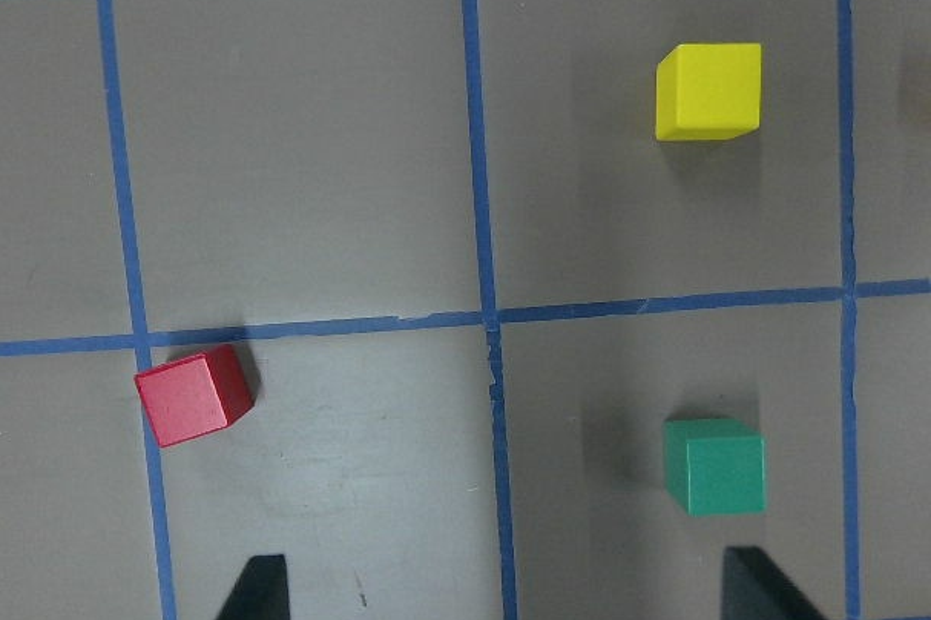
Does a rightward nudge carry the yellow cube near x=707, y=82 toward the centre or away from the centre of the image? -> away from the centre
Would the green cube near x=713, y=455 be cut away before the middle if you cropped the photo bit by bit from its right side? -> yes
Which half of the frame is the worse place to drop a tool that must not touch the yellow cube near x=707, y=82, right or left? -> right
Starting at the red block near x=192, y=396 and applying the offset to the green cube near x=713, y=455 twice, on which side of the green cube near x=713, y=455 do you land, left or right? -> right
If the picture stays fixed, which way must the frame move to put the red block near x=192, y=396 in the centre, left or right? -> left
